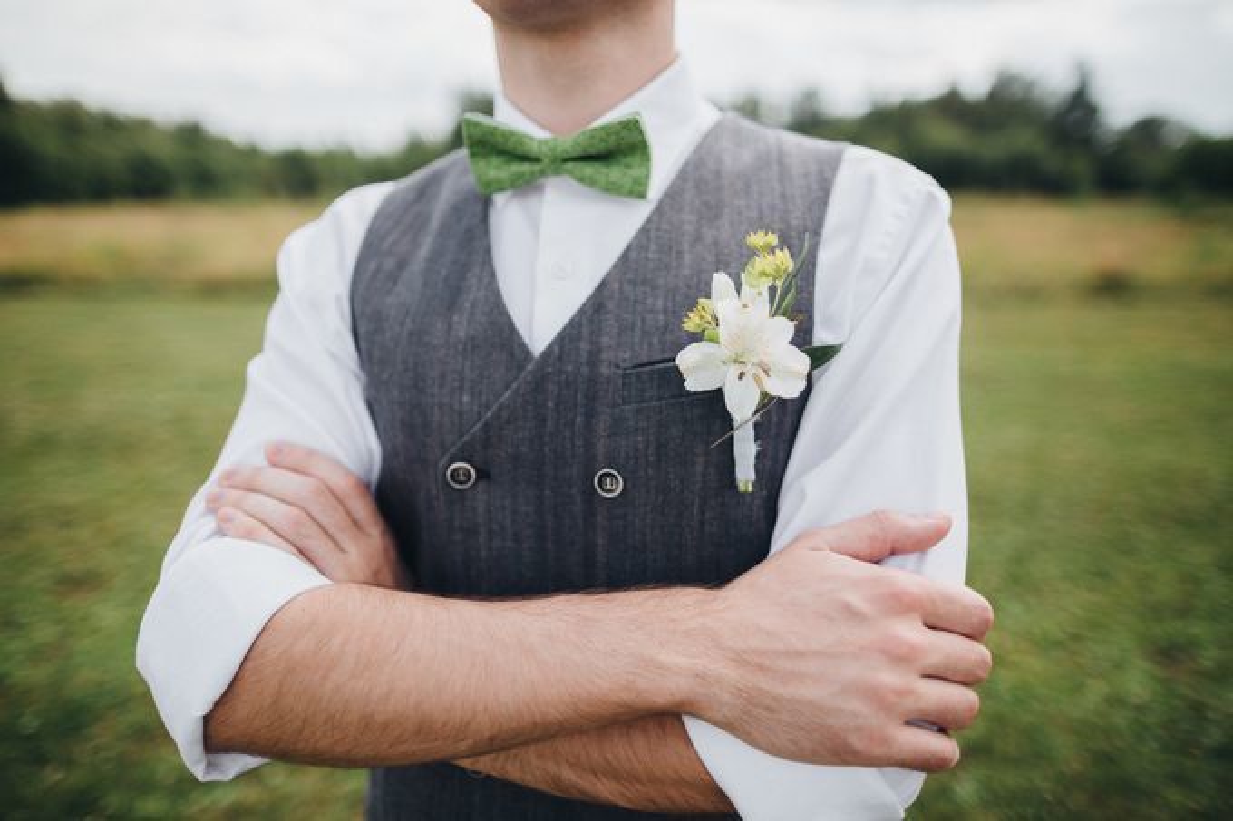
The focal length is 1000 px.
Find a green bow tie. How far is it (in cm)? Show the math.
Location: (559, 156)
Edge pixels: (466, 149), (650, 160)
Size in pixels = √((650 - 466)² + (160 - 149)²) = 184 px
Real size ≈ 11.8 cm
Distance = focal length · real size / size in pixels = 1000 · 11.8 / 184 = 64.1 cm
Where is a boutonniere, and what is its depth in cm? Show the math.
Location: (751, 345)
Edge pixels: (737, 488), (764, 231)
Size in pixels = √((764 - 737)² + (488 - 231)²) = 258 px
Real size ≈ 13.9 cm
Distance = focal length · real size / size in pixels = 1000 · 13.9 / 258 = 53.9 cm
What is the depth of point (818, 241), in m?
0.603
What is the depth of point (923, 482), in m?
0.551
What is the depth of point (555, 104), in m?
0.672
